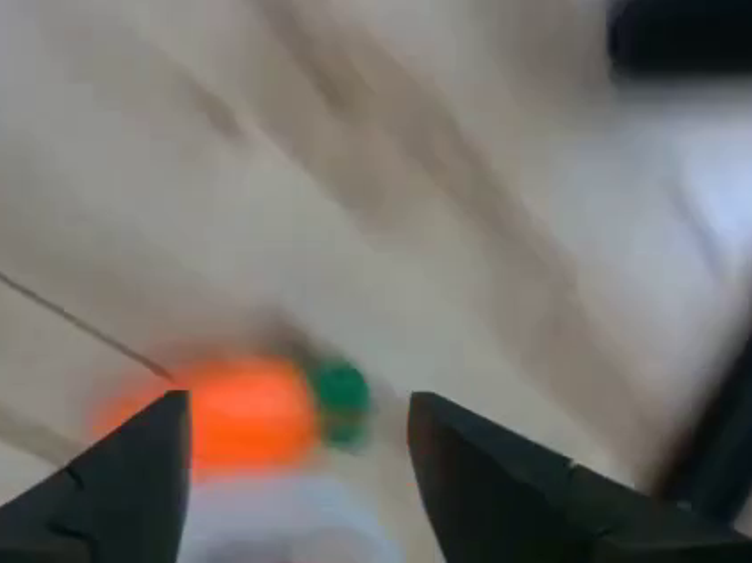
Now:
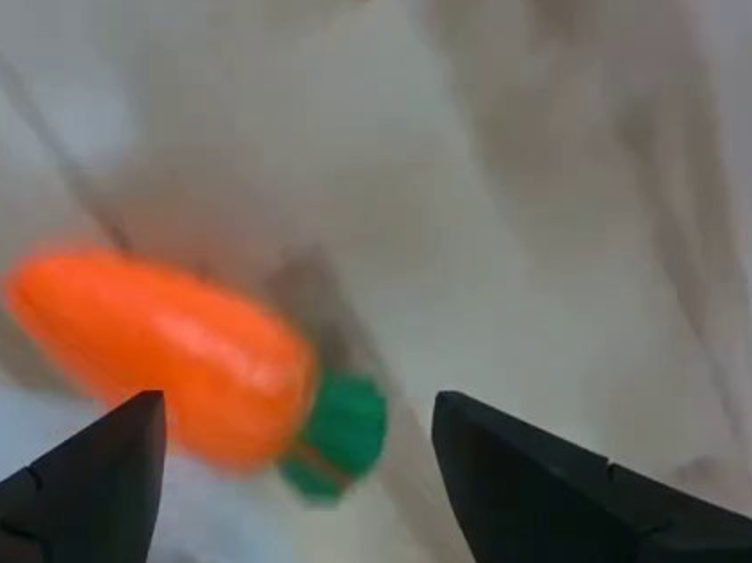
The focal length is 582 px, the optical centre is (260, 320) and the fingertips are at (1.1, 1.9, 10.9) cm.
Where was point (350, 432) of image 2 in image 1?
[350, 402]
